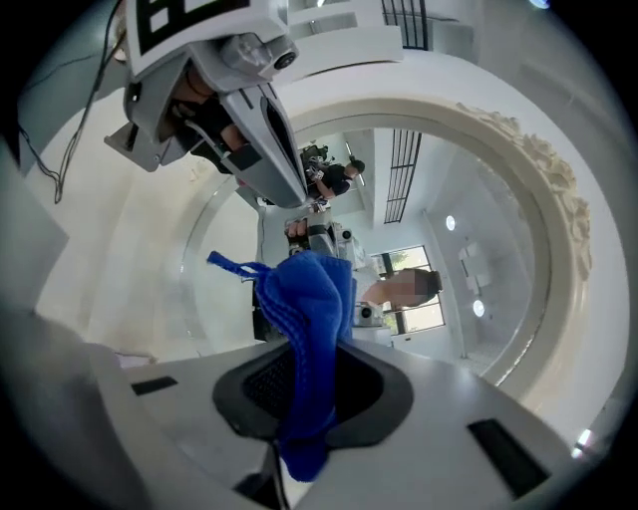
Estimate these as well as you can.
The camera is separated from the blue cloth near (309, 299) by 3.5 inches.
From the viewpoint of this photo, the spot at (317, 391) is 2.7 inches away.
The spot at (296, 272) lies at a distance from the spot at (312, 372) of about 2.3 inches.
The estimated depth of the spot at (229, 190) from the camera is 11.5 inches.
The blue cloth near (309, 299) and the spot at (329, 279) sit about 0.7 inches from each other.
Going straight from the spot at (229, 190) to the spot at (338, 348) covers 14.2 inches.
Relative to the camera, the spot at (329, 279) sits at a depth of 3.7 inches.
